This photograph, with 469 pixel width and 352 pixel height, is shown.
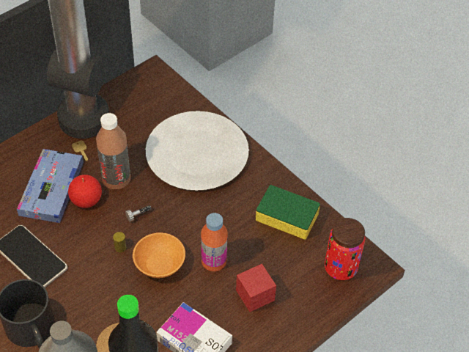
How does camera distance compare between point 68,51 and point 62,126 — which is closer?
point 68,51

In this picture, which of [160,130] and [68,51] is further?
[160,130]

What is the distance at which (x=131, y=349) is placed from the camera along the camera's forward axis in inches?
53.03

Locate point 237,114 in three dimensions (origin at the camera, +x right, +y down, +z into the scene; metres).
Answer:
(0.008, -0.196, 2.867)

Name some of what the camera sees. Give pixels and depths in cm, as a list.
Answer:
- mug (23, 309): 162.1 cm
- bottle (113, 153): 171.2 cm

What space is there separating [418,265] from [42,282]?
48.79 inches

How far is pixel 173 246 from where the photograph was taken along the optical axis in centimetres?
169.7

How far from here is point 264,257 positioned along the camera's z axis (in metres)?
1.707

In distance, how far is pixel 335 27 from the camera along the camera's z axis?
10.282 ft

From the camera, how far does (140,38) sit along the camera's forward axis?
3076 millimetres

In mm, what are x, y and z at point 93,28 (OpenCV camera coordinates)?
(-317, -332, 2010)

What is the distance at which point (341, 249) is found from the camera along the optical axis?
1.599 m

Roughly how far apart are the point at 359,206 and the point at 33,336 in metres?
1.325

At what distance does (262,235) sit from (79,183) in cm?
36.9

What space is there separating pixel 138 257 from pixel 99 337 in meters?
0.173

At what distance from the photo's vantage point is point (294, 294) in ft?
5.440

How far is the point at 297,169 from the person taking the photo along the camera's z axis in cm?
273.2

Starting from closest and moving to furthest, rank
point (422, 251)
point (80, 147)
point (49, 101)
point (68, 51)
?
point (68, 51) → point (80, 147) → point (49, 101) → point (422, 251)
